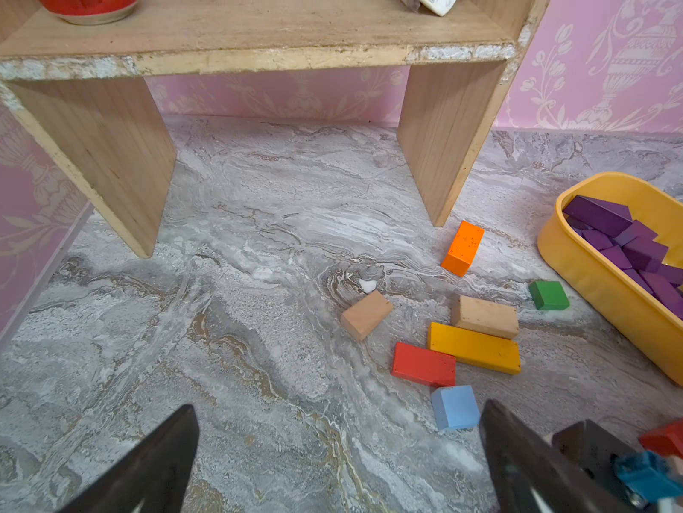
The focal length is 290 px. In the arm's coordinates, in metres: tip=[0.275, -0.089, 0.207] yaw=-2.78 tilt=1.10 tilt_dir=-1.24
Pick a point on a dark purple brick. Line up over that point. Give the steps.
Dark purple brick: at (664, 289)
Spot straight below the gripper: (326, 453)
Offset right in the image ≈ 0.369 m
Offset up in the image ≈ 0.139 m
Image right, in the arm's axes = (cos(yaw), sin(yaw)) = (cos(-2.78), sin(-2.78)) = (-0.935, -0.354)
Image up, in the arm's axes = (-sin(yaw), cos(yaw)) = (0.354, -0.935)
Move = offset right · image right + offset up · image up = 0.369 · (-0.935, -0.354) + 0.139 · (0.354, -0.935) = (-0.296, -0.261) m
New position = tip + move = (0.275, -0.089) + (-0.296, -0.261) = (-0.021, -0.350) m
Length of the move = √((-0.296)² + (-0.261)²) = 0.395 m
Lined up before the move (within 0.02 m)? 0.395 ≥ 0.02, so no
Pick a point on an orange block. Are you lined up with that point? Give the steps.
Orange block: at (461, 253)
Spot straight below the gripper: (326, 453)
Offset right in the image ≈ 0.155 m
Offset up in the image ≈ 0.185 m
Image right, in the arm's axes = (cos(yaw), sin(yaw)) = (cos(-2.78), sin(-2.78)) = (-0.935, -0.354)
Image up, in the arm's axes = (-sin(yaw), cos(yaw)) = (0.354, -0.935)
Move = offset right · image right + offset up · image up = 0.155 · (-0.935, -0.354) + 0.185 · (0.354, -0.935) = (-0.079, -0.228) m
New position = tip + move = (0.275, -0.089) + (-0.079, -0.228) = (0.196, -0.317) m
Length of the move = √((-0.079)² + (-0.228)²) = 0.241 m
Lined up (within 0.02 m)? 0.241 ≥ 0.02, so no
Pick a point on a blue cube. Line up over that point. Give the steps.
Blue cube: at (453, 399)
Spot straight below the gripper: (326, 453)
Offset right in the image ≈ 0.111 m
Offset up in the image ≈ 0.035 m
Image right, in the arm's axes = (cos(yaw), sin(yaw)) = (cos(-2.78), sin(-2.78)) = (-0.935, -0.354)
Image up, in the arm's axes = (-sin(yaw), cos(yaw)) = (0.354, -0.935)
Move = offset right · image right + offset up · image up = 0.111 · (-0.935, -0.354) + 0.035 · (0.354, -0.935) = (-0.091, -0.072) m
New position = tip + move = (0.275, -0.089) + (-0.091, -0.072) = (0.184, -0.161) m
Length of the move = √((-0.091)² + (-0.072)²) = 0.116 m
Lined up before the move (within 0.02 m)? 0.116 ≥ 0.02, so no
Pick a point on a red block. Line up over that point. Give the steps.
Red block: at (421, 366)
Spot straight below the gripper: (326, 453)
Offset right in the image ≈ 0.093 m
Offset up in the image ≈ 0.067 m
Image right, in the arm's axes = (cos(yaw), sin(yaw)) = (cos(-2.78), sin(-2.78)) = (-0.935, -0.354)
Image up, in the arm's axes = (-sin(yaw), cos(yaw)) = (0.354, -0.935)
Move = offset right · image right + offset up · image up = 0.093 · (-0.935, -0.354) + 0.067 · (0.354, -0.935) = (-0.063, -0.096) m
New position = tip + move = (0.275, -0.089) + (-0.063, -0.096) = (0.212, -0.185) m
Length of the move = √((-0.063)² + (-0.096)²) = 0.115 m
Lined up before the move (within 0.02 m)? 0.115 ≥ 0.02, so no
